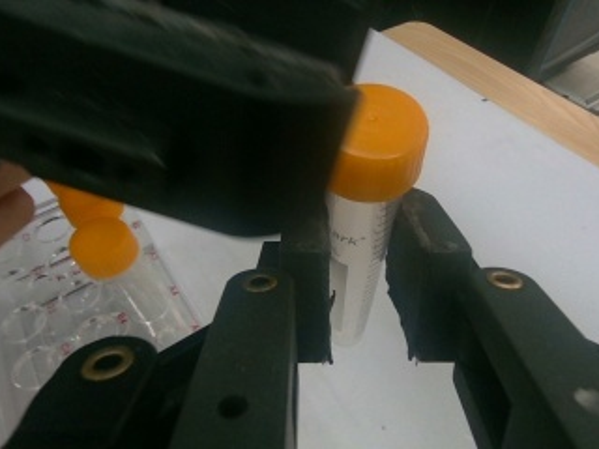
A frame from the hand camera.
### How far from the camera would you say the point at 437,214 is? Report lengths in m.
It's about 0.085 m away.

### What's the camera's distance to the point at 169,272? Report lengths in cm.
Close to 28.2 cm.

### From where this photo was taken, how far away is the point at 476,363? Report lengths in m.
I'd say 0.071 m.

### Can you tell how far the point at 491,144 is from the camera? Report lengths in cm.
Approximately 35.2 cm.

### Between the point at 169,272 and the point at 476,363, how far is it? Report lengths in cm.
It's about 24.3 cm.

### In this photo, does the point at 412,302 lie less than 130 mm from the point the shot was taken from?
Yep.

